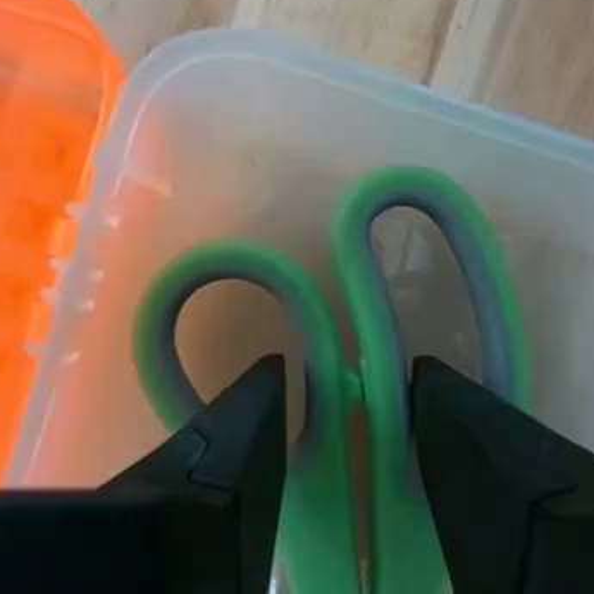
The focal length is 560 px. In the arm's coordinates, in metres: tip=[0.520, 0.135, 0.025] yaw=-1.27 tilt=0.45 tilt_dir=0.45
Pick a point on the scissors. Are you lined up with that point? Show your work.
Scissors: pixel (315, 550)
Going straight down, the gripper lands at: (357, 386)
Offset right in the image ≈ -0.008 m
Offset up in the image ≈ -0.028 m
Image right, in the arm's axes = (cos(yaw), sin(yaw)) = (cos(-1.27), sin(-1.27)) = (0.296, -0.955)
Image up, in the arm's axes = (-sin(yaw), cos(yaw)) = (0.955, 0.296)
Move = offset right · image right + offset up · image up = -0.008 · (0.296, -0.955) + (-0.028) · (0.955, 0.296) = (-0.029, -0.001) m
Target = tip + move = (0.520, 0.135) + (-0.029, -0.001) = (0.491, 0.134) m
Distance to move = √((-0.029)² + (-0.001)²) = 0.029 m
Lined up (within 0.02 m)? 0.029 ≥ 0.02, so no
